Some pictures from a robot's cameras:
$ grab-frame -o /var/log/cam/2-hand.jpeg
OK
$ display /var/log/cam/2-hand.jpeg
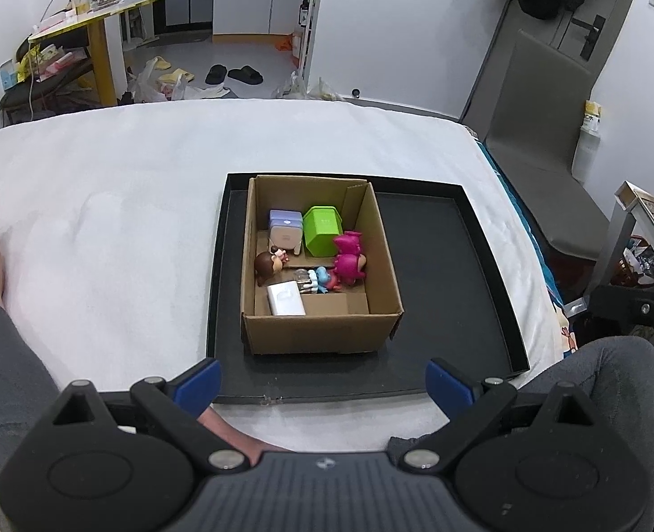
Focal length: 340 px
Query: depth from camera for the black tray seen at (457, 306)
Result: ~469 millimeters
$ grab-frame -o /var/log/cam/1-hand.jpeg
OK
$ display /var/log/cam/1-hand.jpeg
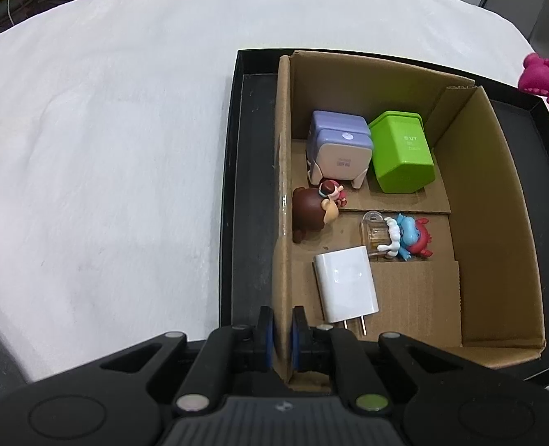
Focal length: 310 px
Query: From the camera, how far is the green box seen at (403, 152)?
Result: ~210 millimeters
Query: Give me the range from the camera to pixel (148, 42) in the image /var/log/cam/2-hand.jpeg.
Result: ~2328 millimeters
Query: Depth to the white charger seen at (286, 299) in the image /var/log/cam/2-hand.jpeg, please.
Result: ~389 millimeters
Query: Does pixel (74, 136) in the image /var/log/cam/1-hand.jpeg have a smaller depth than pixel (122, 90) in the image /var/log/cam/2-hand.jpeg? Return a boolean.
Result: true
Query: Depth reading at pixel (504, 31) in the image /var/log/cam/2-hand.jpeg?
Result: ~1266 millimeters
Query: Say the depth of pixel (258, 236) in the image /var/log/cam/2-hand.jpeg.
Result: ~470 millimeters
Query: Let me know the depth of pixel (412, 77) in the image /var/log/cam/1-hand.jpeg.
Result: ~193 millimeters
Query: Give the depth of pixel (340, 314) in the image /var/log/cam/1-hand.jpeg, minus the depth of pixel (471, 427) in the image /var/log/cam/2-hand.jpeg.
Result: 127 millimeters
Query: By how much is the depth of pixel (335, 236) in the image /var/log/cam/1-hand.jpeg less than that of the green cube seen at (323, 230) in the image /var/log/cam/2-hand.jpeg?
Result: 188 millimeters
